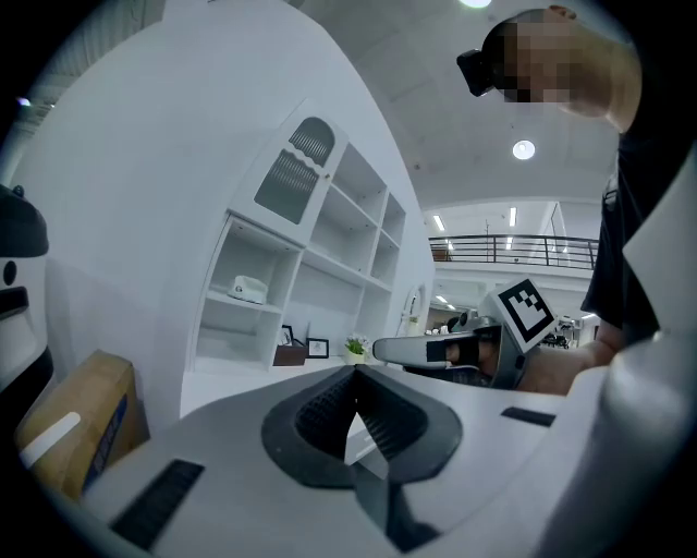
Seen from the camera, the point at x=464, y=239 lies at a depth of 447.8 cm.
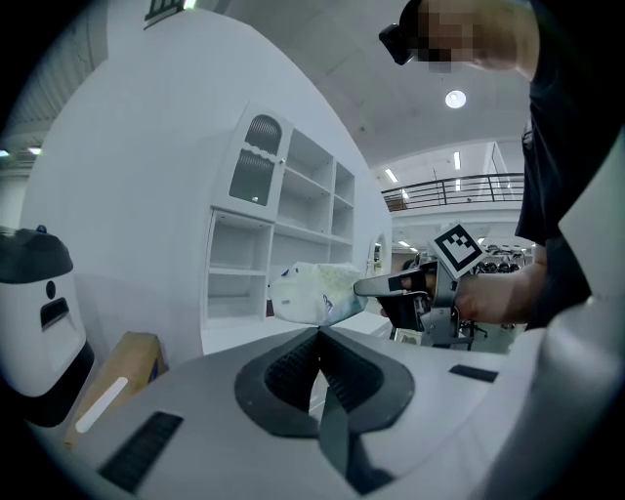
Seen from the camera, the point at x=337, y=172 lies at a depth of 115.7 cm.
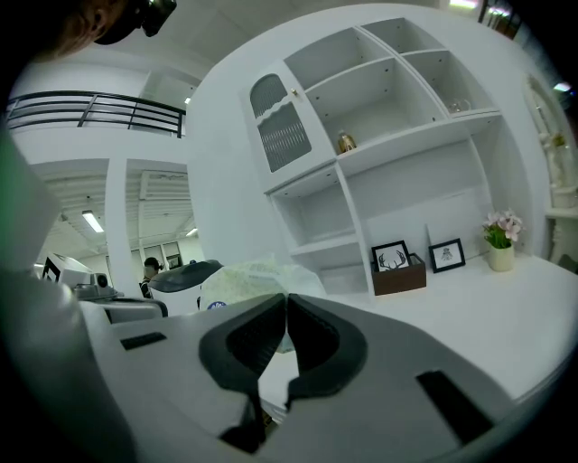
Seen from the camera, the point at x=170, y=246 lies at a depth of 487.0 cm.
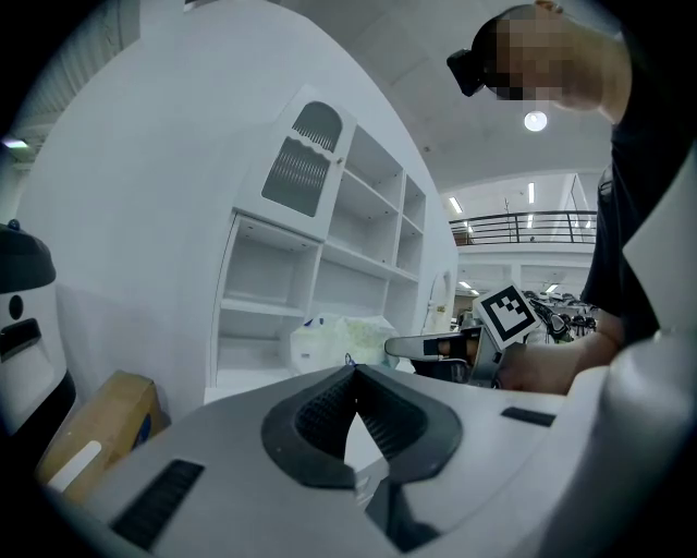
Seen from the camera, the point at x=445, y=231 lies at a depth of 189.7 cm.
